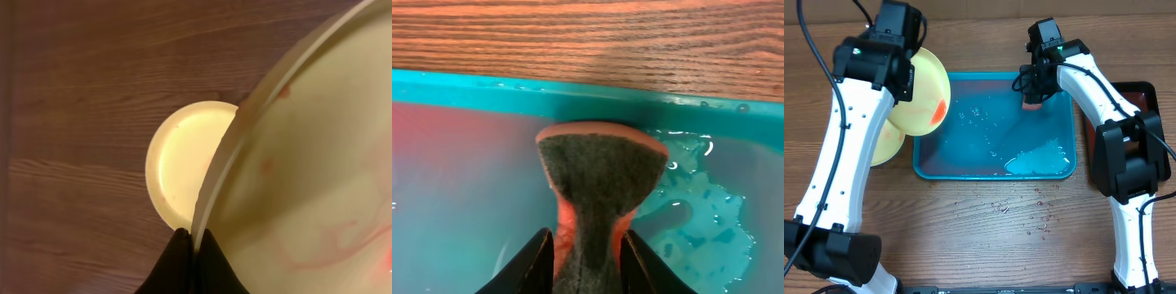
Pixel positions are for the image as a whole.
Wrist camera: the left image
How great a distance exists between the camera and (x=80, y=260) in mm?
468

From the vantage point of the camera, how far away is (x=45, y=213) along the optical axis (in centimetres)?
51.0

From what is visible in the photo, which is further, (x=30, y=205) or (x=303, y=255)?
(x=30, y=205)

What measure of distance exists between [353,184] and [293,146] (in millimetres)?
43

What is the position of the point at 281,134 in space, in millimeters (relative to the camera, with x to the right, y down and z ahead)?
(33, -5, 103)

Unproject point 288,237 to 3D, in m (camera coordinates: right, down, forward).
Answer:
(0.043, 0.042, 0.122)

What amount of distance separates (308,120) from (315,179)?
29 mm

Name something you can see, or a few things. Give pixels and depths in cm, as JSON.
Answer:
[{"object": "yellow-green plate", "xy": [322, 163], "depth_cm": 11.5}]

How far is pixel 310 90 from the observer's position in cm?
10.0

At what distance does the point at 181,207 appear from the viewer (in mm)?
379

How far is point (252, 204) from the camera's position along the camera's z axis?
0.11 meters

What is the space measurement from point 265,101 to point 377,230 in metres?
0.11

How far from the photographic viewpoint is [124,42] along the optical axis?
0.44m

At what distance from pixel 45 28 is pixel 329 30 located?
1.946 ft

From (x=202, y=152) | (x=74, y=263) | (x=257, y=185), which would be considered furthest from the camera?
(x=74, y=263)

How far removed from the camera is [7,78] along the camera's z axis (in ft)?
1.84

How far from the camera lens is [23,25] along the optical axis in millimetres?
554

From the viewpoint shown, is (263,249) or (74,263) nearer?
(263,249)
